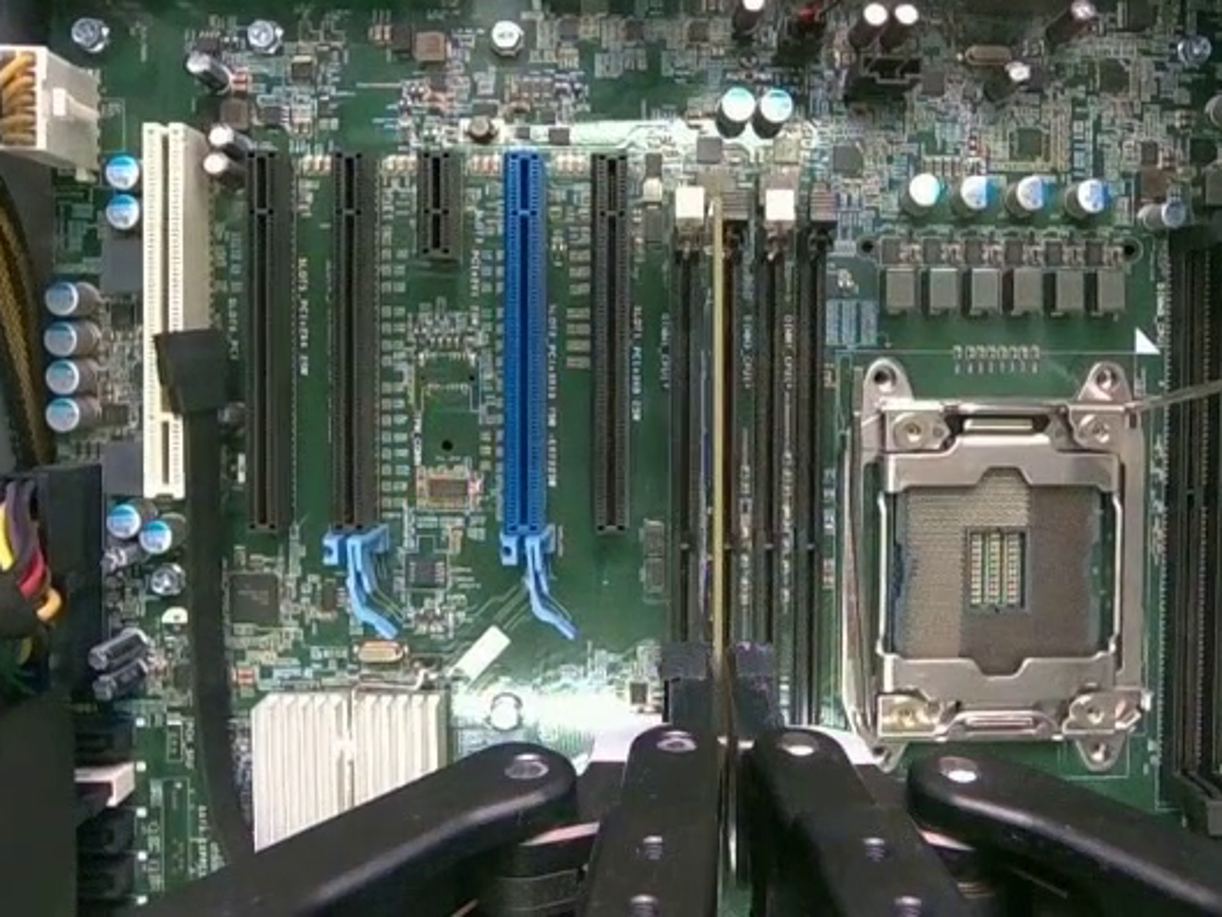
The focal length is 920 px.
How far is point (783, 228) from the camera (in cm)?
20.9
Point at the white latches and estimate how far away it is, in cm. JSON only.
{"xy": [688, 202], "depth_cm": 20.4}
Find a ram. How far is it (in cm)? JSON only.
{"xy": [718, 455], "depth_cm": 21.7}
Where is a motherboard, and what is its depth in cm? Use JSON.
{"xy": [457, 499], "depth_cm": 22.3}
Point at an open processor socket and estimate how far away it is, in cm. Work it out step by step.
Location: (1000, 568)
Endpoints: (996, 401), (996, 739)
Apparent size = 739 - 401 = 338 px
Actual size: about 8.3 cm
Depth = focal length * actual size / apparent size = 920 * 8.3 / 338 = 22.6 cm
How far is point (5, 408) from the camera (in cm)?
21.3
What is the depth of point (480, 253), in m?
0.223
